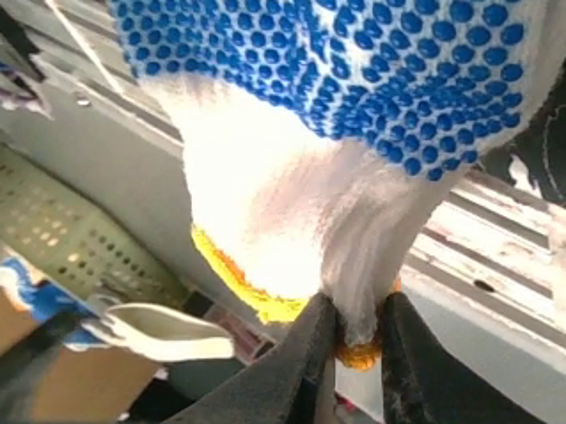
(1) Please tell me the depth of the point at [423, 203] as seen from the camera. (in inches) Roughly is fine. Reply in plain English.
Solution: The point at [423, 203] has a depth from the camera of 5 inches.
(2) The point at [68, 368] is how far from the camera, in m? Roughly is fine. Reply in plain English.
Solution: The camera sees the point at [68, 368] at a depth of 1.28 meters.
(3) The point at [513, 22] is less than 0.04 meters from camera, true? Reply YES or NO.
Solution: NO.
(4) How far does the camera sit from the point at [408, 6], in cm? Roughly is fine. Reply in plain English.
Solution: From the lens, the point at [408, 6] is about 9 centimeters away.
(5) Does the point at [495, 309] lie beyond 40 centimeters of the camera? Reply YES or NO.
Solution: NO.
